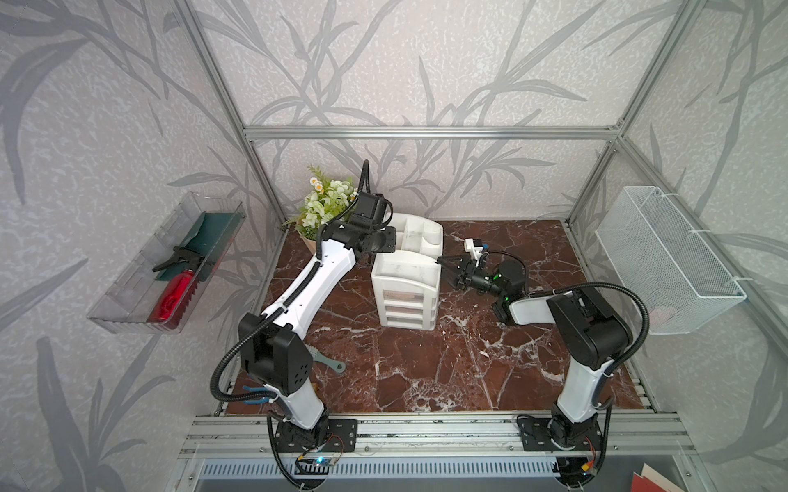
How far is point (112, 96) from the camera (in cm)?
56.9
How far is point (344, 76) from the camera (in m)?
0.857
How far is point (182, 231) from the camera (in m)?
0.738
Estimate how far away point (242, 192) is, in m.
1.000
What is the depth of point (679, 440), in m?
0.746
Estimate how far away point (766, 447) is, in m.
0.585
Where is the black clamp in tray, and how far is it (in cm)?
(193, 258), 66.6 cm
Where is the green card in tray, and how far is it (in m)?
(213, 231), 0.777 m
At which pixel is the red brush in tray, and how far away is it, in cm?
(170, 309), 56.6 cm
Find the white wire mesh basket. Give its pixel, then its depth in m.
(684, 275), 0.618 m
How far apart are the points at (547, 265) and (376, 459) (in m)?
0.817
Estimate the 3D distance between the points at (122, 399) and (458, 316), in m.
0.809
